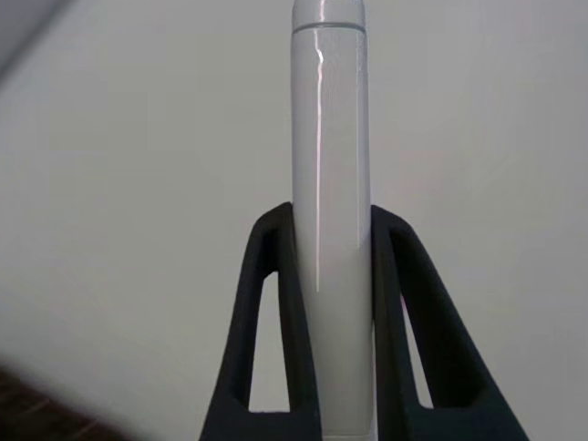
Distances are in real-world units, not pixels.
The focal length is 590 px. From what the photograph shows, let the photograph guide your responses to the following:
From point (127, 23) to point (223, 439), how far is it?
438 millimetres

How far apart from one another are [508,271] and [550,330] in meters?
0.040

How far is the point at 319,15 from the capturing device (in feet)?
0.401

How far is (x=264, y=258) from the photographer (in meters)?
0.116

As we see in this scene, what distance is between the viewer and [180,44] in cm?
44.2

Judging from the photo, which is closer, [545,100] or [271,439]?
[271,439]

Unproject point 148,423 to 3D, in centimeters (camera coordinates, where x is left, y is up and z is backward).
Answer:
(8.1, -11.3, -32.0)

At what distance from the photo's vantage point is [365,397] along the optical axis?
0.110 meters

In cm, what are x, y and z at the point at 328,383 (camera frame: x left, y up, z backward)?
(-0.7, -3.1, -10.9)

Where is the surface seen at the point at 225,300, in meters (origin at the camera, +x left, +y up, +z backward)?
(0.041, -0.048, -0.349)

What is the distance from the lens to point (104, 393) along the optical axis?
0.330 meters

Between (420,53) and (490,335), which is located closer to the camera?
(490,335)

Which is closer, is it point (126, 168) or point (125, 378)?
point (125, 378)

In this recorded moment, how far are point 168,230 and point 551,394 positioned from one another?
0.242 metres

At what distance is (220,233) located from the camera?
37.0cm

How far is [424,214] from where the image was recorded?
0.362m

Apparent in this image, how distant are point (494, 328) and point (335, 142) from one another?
24.5cm

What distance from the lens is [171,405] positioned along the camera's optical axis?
0.323 metres

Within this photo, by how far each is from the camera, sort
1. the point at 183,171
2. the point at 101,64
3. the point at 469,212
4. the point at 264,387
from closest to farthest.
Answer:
1. the point at 264,387
2. the point at 469,212
3. the point at 183,171
4. the point at 101,64

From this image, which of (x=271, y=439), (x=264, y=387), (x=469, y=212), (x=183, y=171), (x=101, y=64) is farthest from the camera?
(x=101, y=64)

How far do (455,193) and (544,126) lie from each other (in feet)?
0.252

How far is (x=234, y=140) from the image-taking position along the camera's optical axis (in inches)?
15.72

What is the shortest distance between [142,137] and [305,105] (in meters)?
0.309
